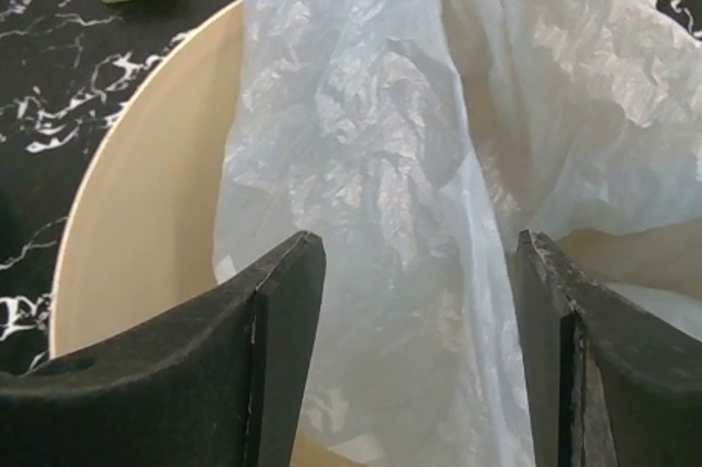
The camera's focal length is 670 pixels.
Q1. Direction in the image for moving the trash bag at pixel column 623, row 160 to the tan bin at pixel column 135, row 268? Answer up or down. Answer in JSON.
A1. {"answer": "down"}

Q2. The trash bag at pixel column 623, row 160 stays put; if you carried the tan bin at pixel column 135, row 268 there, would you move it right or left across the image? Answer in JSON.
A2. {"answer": "right"}

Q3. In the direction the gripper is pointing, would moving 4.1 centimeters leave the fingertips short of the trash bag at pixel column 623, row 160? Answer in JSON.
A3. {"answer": true}

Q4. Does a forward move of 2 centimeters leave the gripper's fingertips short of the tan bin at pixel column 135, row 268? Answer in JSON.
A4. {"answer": true}

